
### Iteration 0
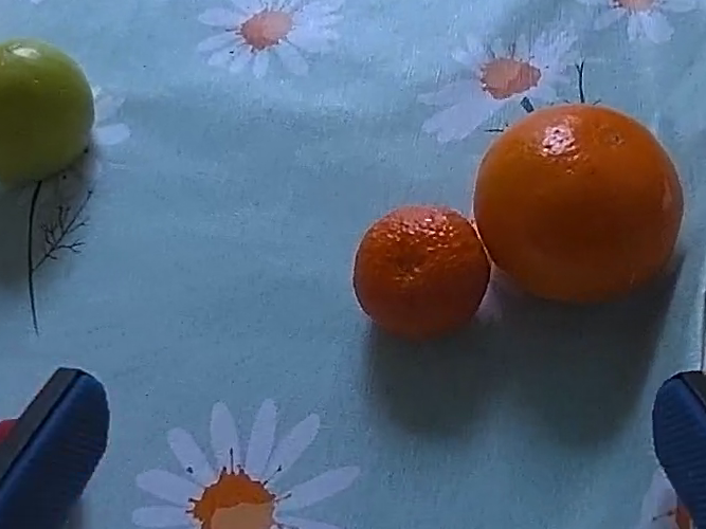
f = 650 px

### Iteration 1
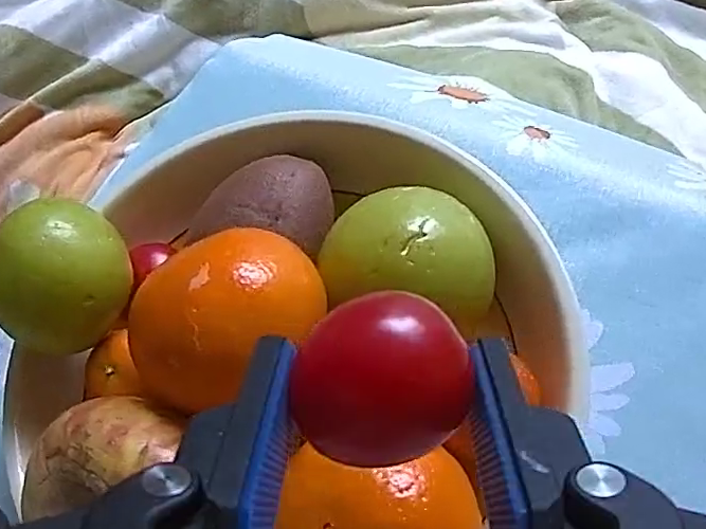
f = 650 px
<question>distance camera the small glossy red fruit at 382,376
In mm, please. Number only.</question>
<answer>106</answer>
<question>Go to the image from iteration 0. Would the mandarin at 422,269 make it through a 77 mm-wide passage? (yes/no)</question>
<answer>Yes</answer>
